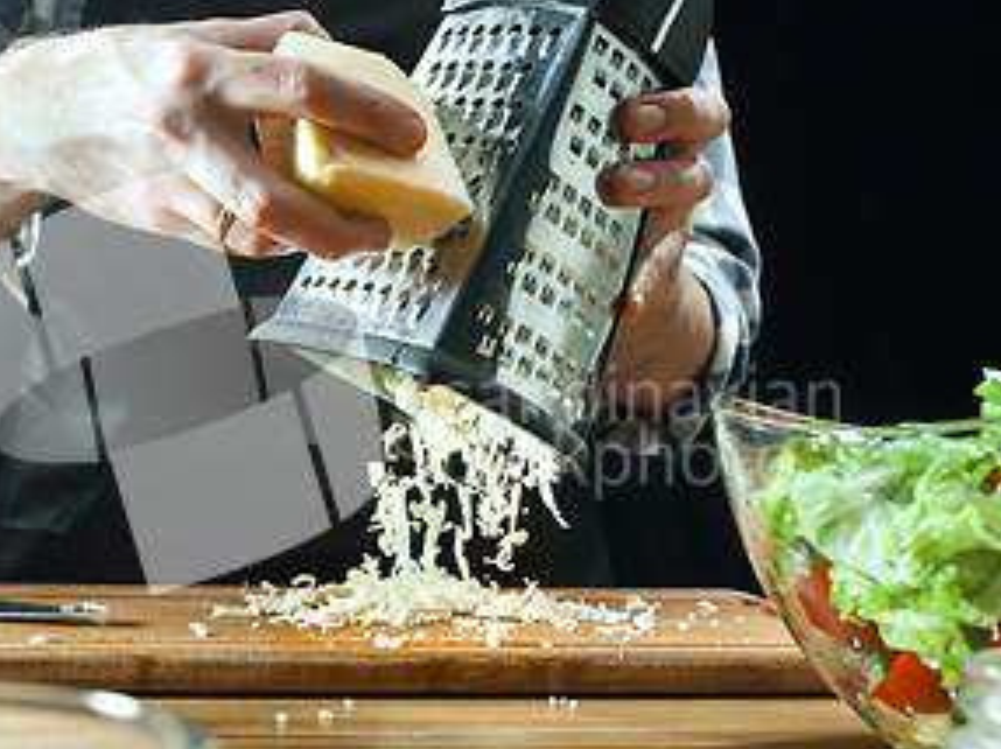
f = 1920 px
What is the maximum extent of the block of cheese?
A) 9.9 cm
B) 17.5 cm
Answer: A
How far off is the block of cheese from whoever took this picture?
A) 22.7 cm
B) 41.1 cm
C) 74.3 cm
D) 12.6 cm
Answer: C
